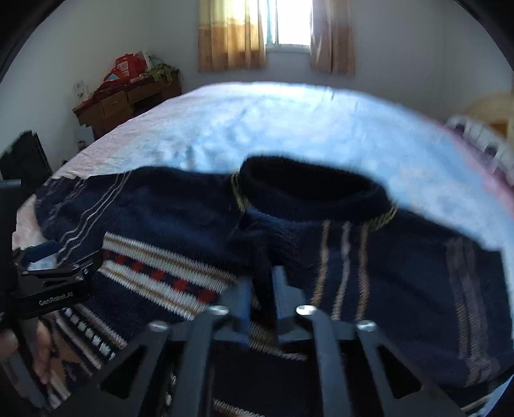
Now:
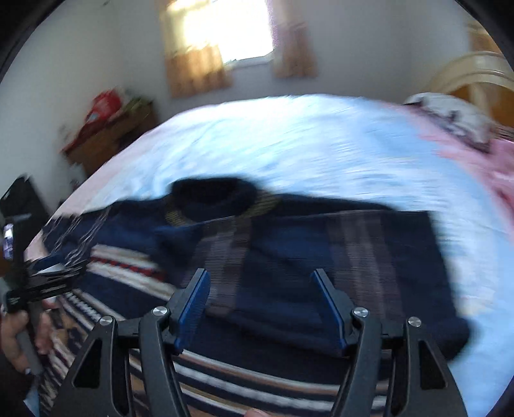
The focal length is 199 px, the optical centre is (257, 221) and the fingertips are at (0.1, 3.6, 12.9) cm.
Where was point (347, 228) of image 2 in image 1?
[459, 260]
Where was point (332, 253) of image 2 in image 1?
[452, 287]
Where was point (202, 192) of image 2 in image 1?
[285, 179]
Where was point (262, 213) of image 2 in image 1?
[380, 227]
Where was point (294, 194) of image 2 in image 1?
[409, 211]
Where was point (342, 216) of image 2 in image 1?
[454, 245]
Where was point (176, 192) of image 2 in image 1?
[248, 171]
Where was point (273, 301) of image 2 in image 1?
[403, 338]
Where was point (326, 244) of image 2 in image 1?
[447, 276]
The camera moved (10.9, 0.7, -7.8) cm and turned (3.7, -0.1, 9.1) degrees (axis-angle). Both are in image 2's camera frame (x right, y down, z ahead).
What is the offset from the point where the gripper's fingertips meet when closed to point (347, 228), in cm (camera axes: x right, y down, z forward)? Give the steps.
In image 1: (459, 260)
Lens distortion: too large to triangulate
Estimated depth ~ 19.0 cm
Right of the camera ~ 9.3 cm
Down from the camera ~ 0.7 cm
Offset = (right, down, depth) - fingertips = (9.3, 0.7, 19.0) - (0.1, 3.6, 12.9) = (9.2, -2.9, 6.1) cm
Between the fingers? no
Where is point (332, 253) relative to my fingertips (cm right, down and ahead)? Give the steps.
In image 1: (452, 287)
Lens distortion: too large to triangulate
Estimated depth ~ 17.8 cm
Right of the camera ~ 7.2 cm
Down from the camera ~ 3.1 cm
Offset = (right, down, depth) - fingertips = (7.2, 3.1, 17.8) - (0.1, 3.6, 12.9) = (7.1, -0.5, 4.9) cm
Between the fingers? no
